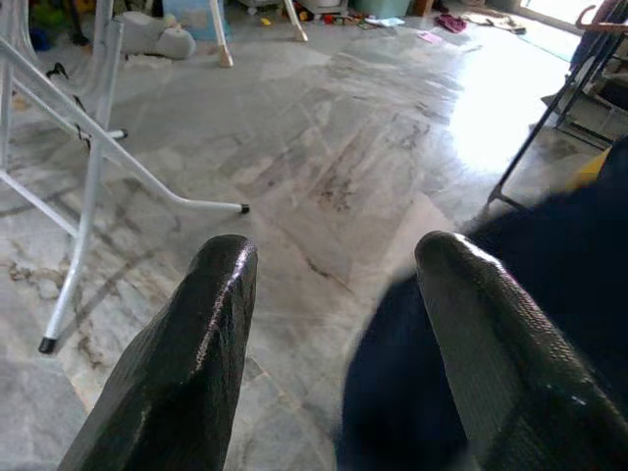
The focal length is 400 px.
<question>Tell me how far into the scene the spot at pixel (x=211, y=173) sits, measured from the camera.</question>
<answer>120.1 cm</answer>
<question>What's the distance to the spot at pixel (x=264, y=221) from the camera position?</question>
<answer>110.1 cm</answer>
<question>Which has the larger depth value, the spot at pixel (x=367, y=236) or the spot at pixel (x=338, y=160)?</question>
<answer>the spot at pixel (x=338, y=160)</answer>
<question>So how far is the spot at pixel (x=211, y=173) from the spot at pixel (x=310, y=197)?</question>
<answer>30.8 cm</answer>
